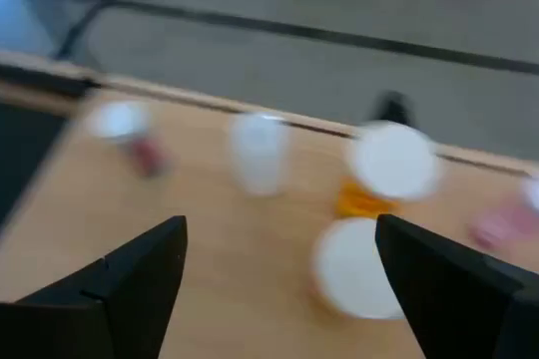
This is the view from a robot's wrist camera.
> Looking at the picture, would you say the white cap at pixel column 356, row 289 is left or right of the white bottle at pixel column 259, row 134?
Right
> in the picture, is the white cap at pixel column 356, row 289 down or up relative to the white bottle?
Down
